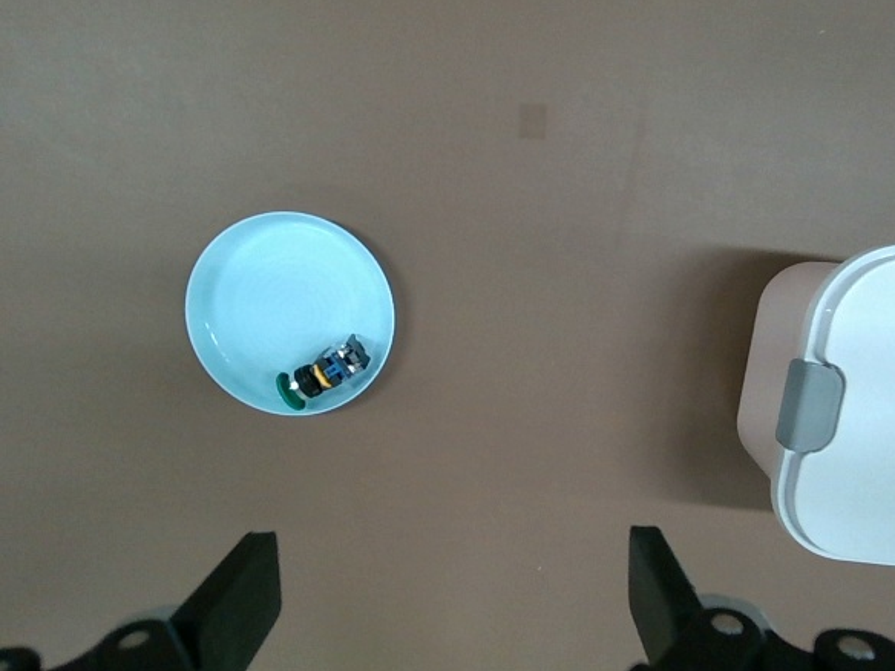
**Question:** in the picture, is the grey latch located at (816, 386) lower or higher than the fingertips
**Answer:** Higher.

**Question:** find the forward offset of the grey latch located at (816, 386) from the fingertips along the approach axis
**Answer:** 24.0 cm.

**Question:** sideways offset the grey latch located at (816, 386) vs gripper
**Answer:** Right 22.9 cm.

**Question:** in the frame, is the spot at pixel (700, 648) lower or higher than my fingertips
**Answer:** Lower.

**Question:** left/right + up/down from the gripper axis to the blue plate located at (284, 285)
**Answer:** Left 18.3 cm / up 5.7 cm.

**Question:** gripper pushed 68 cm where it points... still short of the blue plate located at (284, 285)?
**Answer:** No.

